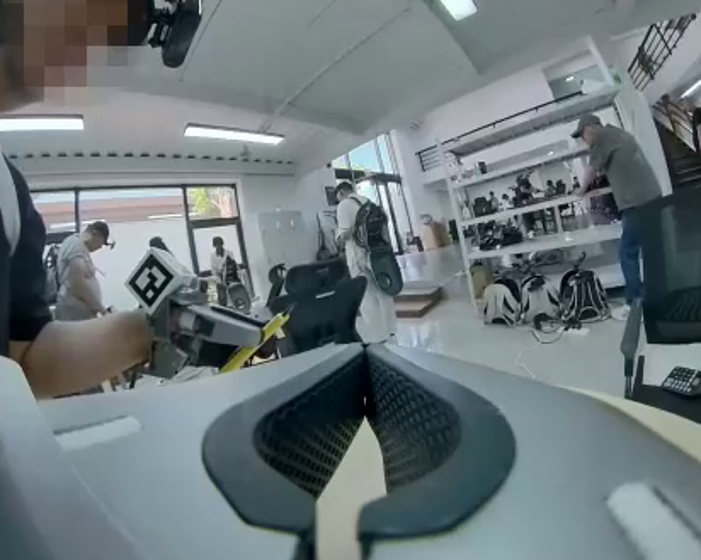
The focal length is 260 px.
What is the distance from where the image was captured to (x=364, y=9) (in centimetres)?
132.2

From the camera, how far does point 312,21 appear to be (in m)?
1.39

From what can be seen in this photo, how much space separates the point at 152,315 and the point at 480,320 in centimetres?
275.2

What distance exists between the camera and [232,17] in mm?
1184

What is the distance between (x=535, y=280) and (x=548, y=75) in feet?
27.18

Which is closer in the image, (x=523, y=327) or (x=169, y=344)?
(x=169, y=344)

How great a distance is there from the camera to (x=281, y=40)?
1542mm

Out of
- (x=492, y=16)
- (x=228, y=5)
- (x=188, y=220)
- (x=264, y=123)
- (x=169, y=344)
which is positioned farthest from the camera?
(x=188, y=220)

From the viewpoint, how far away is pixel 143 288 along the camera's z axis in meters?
0.28

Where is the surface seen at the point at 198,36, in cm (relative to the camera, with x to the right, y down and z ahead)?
(-124.9, -179.3, 126.7)

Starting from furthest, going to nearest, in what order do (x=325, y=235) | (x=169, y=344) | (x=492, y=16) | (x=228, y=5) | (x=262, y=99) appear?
(x=325, y=235), (x=262, y=99), (x=492, y=16), (x=228, y=5), (x=169, y=344)

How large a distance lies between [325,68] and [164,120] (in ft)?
6.55

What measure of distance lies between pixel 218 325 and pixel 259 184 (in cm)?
467.4

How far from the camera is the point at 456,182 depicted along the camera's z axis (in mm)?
2452

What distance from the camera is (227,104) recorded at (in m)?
2.11

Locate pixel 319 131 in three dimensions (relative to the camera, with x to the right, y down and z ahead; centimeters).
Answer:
(-54.6, -238.1, 369.8)

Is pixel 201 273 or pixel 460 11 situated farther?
pixel 201 273

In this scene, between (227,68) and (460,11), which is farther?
(227,68)

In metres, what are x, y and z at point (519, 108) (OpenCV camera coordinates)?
(5.080, -4.882, 5.552)

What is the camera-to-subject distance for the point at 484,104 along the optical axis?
6.02 metres

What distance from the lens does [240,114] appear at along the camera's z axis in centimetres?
265.3

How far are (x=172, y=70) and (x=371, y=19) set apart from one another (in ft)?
6.08

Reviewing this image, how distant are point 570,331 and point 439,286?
1.98 meters
